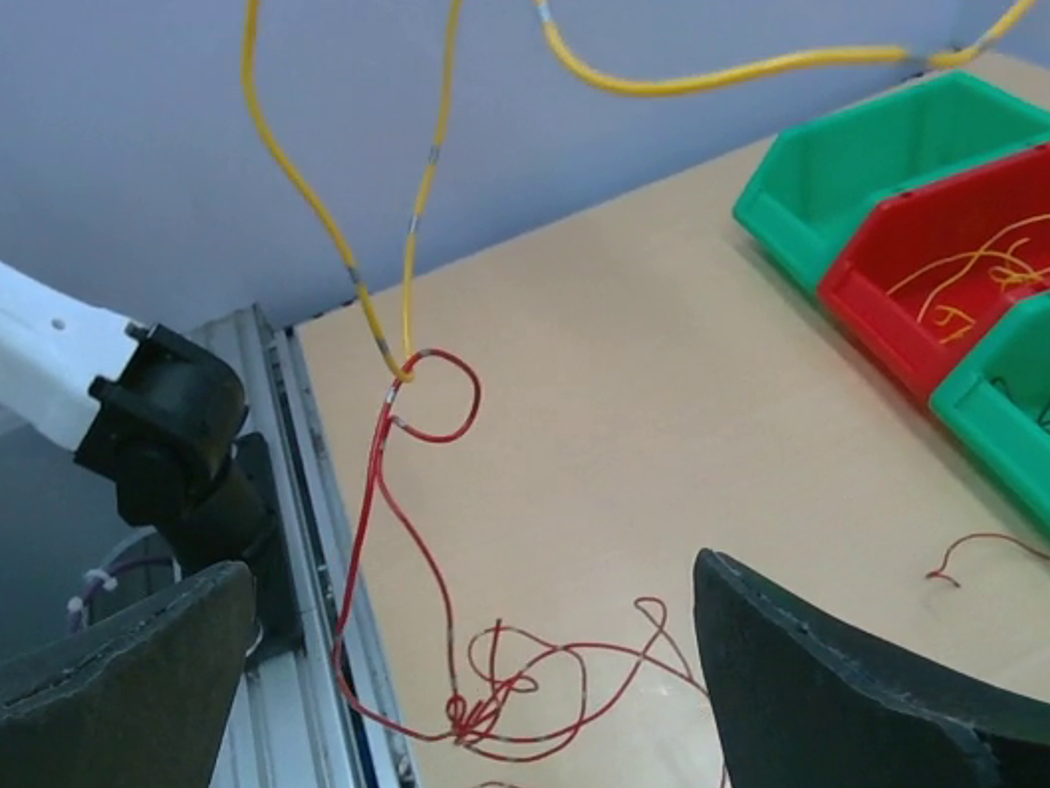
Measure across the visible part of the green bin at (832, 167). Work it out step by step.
Real span ≈ 18.5 cm
Edges: (760, 241), (994, 87)
Span in pixels = √((994 − 760)² + (241 − 87)²) = 280 px
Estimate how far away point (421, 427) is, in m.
0.560
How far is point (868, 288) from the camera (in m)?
0.477
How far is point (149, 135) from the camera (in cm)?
60.9
